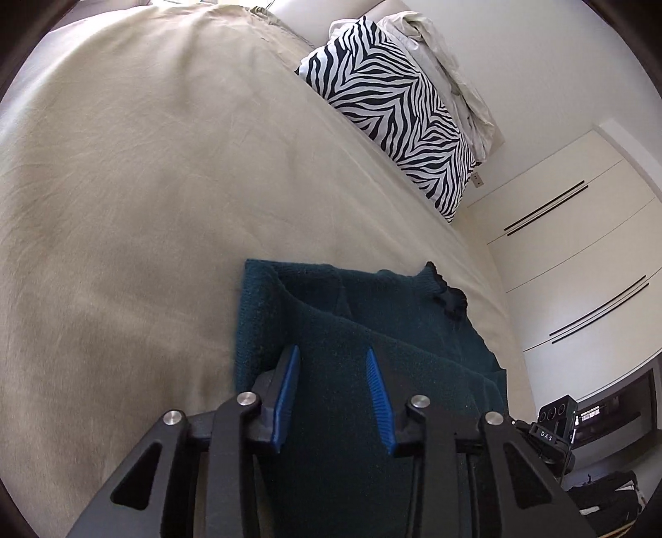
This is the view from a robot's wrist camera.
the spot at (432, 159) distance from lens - 47 cm.
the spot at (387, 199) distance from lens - 27 cm.
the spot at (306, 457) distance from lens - 8 cm.
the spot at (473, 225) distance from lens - 95 cm.
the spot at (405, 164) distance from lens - 46 cm.
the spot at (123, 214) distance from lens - 7 cm.
